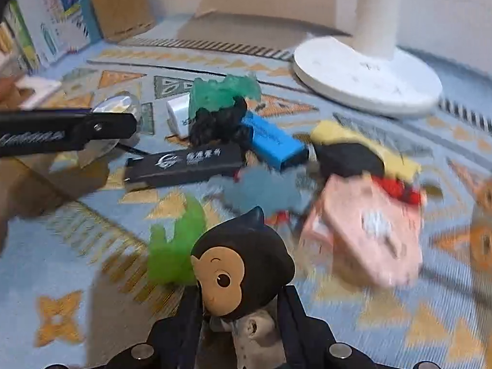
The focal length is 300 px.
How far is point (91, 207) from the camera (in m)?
0.188
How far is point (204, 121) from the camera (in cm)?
18.5
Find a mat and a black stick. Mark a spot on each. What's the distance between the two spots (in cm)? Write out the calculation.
Mat: pixel (450, 335), depth: about 11.5 cm
Black stick: pixel (185, 164), depth: about 18.5 cm
Gap across the image: about 17.1 cm
Depth gap = 18.5 - 11.5 = 7.0 cm
Straight-line distance = sqrt(gap across the image^2 + depth gap^2) = sqrt(17.1^2 + 7.0^2) = 18.5 cm
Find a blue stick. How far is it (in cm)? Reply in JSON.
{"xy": [274, 142], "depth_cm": 18.9}
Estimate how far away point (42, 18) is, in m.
0.340
